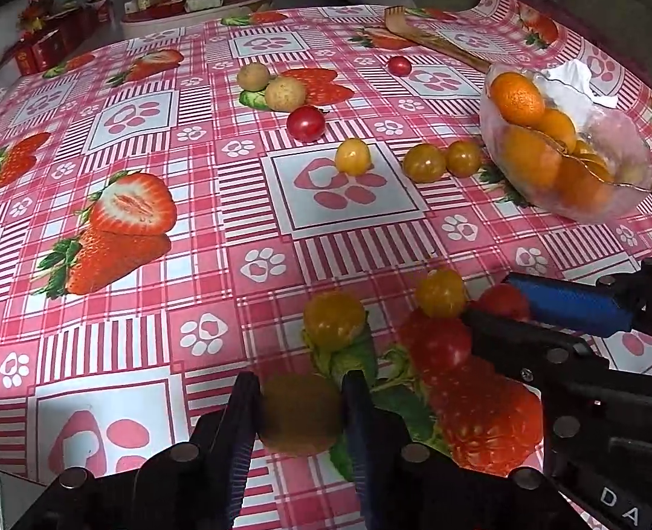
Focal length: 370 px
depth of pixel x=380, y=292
I'd say 15.3 cm.
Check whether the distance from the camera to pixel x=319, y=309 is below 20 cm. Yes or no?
Yes
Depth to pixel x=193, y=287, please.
Pixel x=193, y=287 sits about 15.1 cm away.
